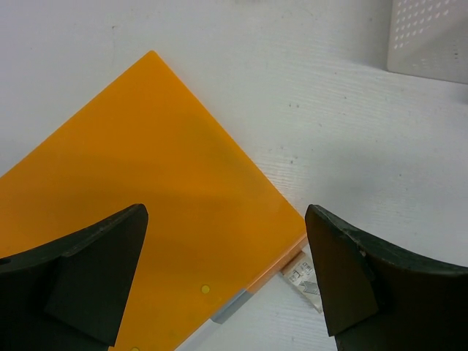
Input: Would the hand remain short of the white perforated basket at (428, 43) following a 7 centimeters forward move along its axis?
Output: Yes
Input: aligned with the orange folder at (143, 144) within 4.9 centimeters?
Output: No
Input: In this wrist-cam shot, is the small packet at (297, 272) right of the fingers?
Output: Yes
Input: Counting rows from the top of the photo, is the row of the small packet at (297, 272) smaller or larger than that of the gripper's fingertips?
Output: Larger
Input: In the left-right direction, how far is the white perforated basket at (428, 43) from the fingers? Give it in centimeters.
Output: right by 17.3
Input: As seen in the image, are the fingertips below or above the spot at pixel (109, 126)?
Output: Below
